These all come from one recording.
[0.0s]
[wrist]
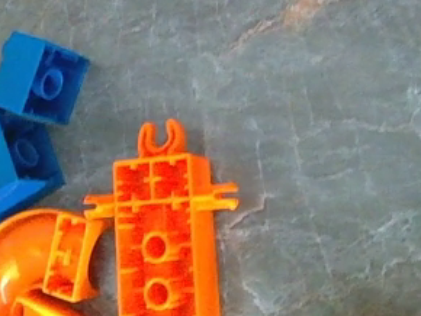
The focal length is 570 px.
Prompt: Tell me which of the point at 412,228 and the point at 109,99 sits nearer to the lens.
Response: the point at 412,228

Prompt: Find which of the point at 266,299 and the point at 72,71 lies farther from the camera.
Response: the point at 72,71

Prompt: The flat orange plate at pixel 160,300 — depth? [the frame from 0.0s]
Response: 0.205 m

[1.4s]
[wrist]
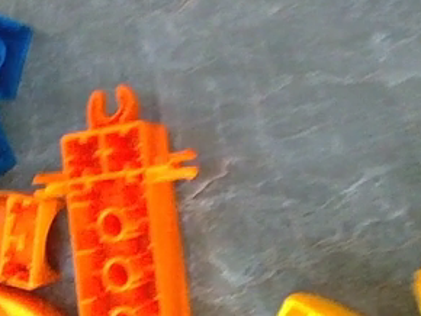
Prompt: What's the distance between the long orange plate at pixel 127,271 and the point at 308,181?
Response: 0.067 m

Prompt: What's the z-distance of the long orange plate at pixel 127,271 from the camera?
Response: 0.193 m

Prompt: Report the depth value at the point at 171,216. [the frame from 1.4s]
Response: 0.194 m

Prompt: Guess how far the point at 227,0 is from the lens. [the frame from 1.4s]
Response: 0.197 m

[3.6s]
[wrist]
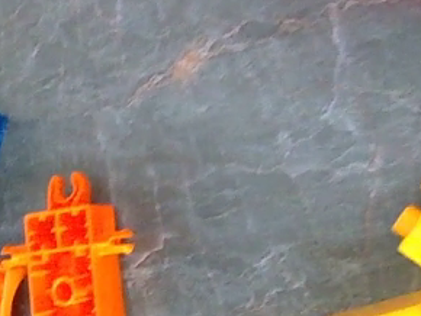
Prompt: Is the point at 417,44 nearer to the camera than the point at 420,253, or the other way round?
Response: the point at 420,253

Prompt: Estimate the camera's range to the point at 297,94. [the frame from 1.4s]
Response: 0.189 m

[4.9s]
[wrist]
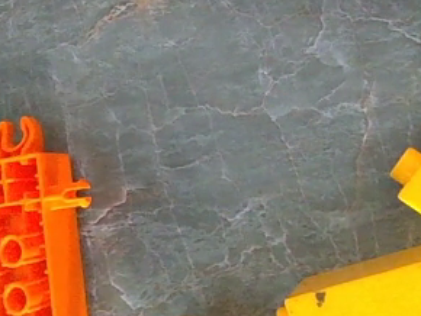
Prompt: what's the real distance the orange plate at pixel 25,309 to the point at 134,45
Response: 0.099 m

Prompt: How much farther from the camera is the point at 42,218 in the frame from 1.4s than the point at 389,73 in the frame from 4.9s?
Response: 0.027 m

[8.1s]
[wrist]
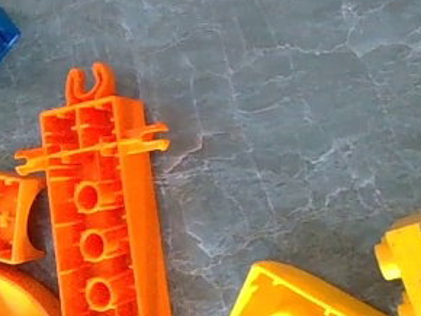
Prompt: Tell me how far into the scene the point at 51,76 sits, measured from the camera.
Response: 0.224 m

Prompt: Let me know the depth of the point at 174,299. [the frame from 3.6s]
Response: 0.230 m

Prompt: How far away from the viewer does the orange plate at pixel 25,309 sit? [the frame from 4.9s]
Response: 0.190 m

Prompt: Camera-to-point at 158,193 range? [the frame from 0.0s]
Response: 0.206 m

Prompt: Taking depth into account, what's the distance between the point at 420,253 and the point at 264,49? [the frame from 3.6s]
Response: 0.097 m

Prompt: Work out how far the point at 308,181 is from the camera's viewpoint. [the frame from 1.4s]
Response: 0.187 m

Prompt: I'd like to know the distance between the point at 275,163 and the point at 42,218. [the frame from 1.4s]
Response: 0.085 m

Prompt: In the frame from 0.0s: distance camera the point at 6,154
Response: 0.221 m

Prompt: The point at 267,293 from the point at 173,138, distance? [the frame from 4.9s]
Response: 0.060 m

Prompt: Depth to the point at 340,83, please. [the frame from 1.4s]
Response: 0.184 m

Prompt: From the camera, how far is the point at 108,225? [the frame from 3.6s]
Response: 0.232 m

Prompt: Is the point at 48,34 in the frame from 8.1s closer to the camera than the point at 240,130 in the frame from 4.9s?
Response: nope

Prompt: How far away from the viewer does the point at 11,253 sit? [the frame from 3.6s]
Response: 0.233 m

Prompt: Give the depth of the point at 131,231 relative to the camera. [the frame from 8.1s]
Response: 0.183 m

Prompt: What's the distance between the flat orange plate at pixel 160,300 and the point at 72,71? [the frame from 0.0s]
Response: 0.106 m

